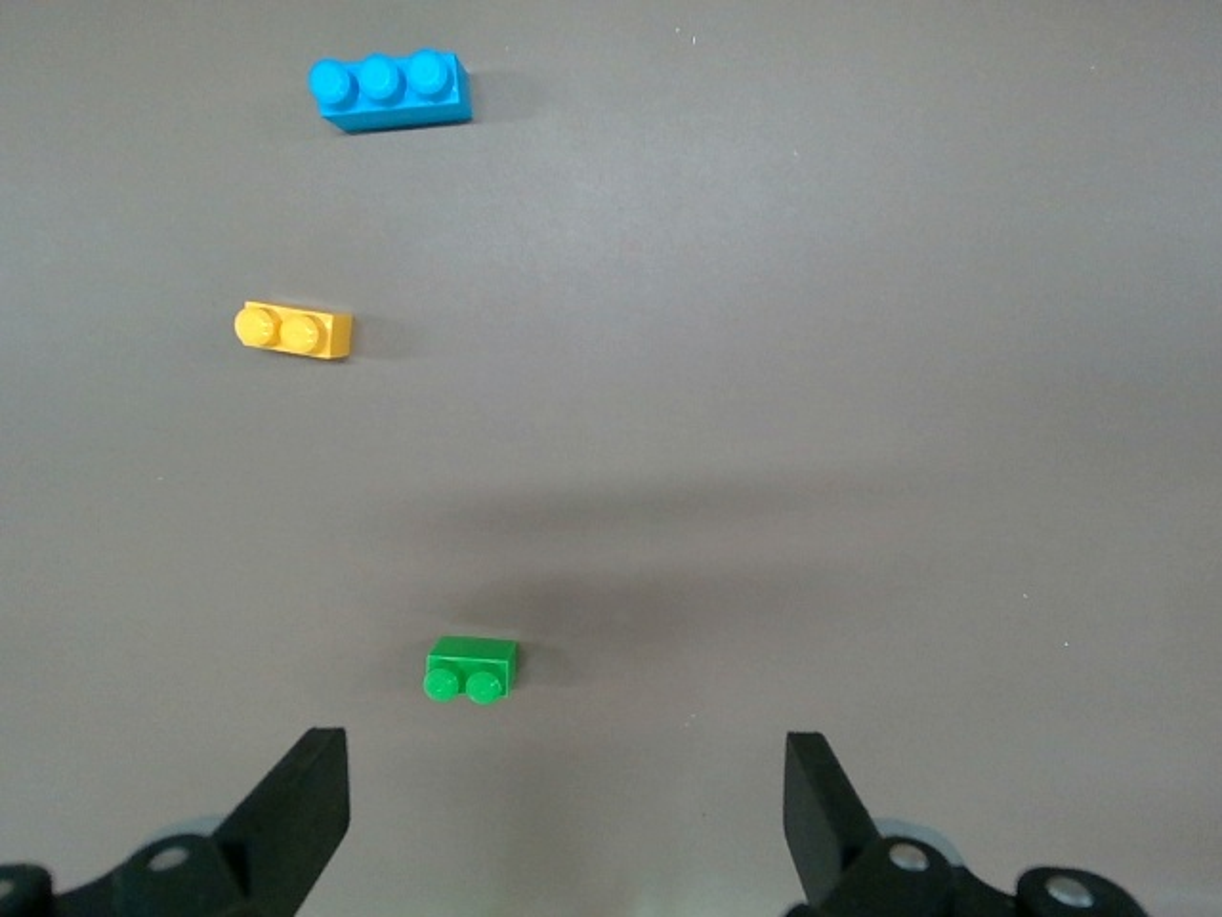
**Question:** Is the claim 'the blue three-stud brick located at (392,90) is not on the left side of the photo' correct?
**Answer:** No

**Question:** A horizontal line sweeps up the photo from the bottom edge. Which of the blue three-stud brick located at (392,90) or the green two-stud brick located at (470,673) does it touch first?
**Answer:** The green two-stud brick

